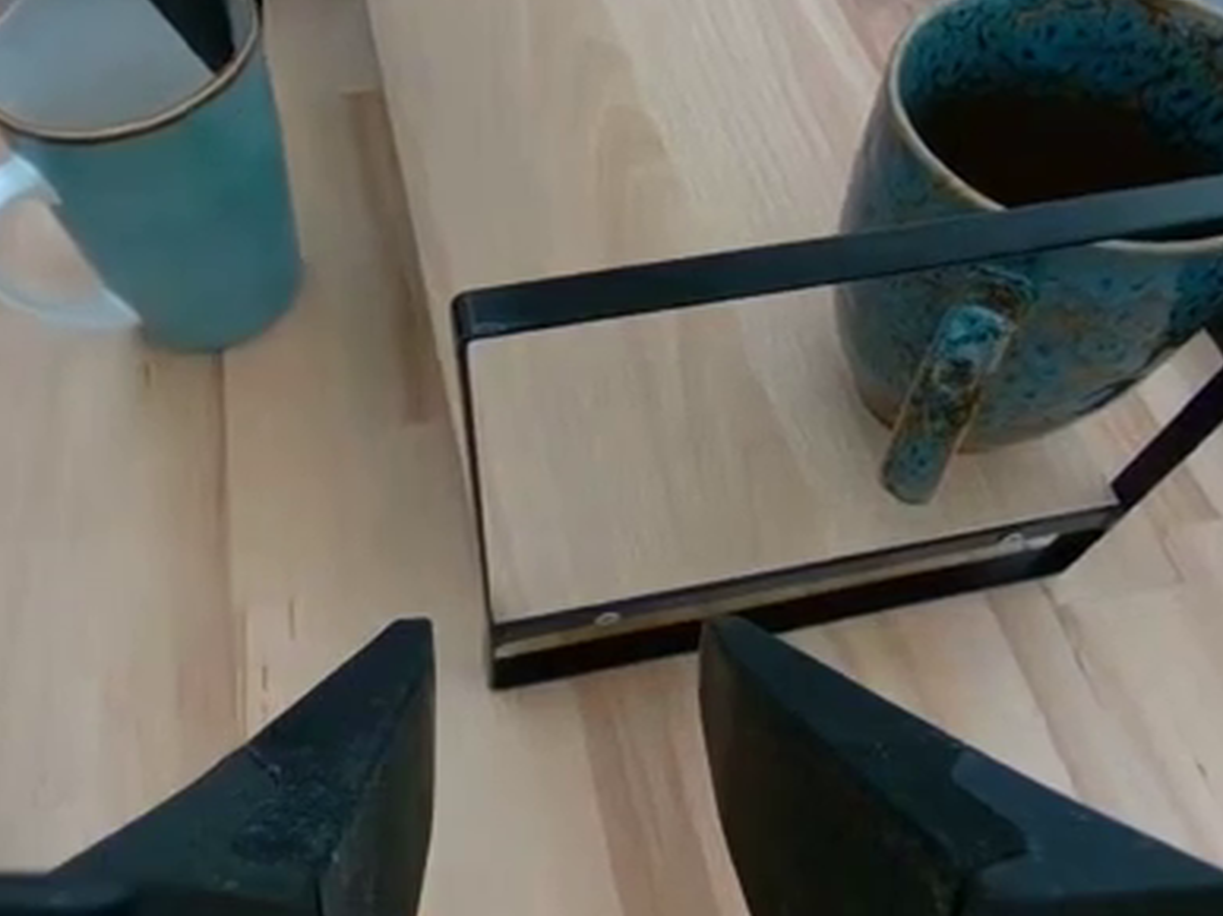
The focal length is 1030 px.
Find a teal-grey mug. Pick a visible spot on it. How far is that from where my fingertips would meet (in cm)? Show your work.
Where the fingertips would meet: at (584, 656), depth ≈ 10.9 cm
Teal-grey mug: at (143, 137), depth ≈ 32.0 cm
Ahead = object depth − fingertip depth = 32.0 − 10.9 = 21.1 cm
Right of the fingertips ≈ -11.7 cm
Down from the fingertips ≈ -12.6 cm
Total distance = √(ahead² + right² + down²) = √(21.1² + (-11.7)² + (-12.6)²) = 27.2 cm
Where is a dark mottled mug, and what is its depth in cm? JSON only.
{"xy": [1076, 83], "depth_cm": 28.2}
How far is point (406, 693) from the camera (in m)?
0.086
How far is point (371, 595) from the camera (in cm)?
36.2
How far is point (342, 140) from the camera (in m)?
0.487
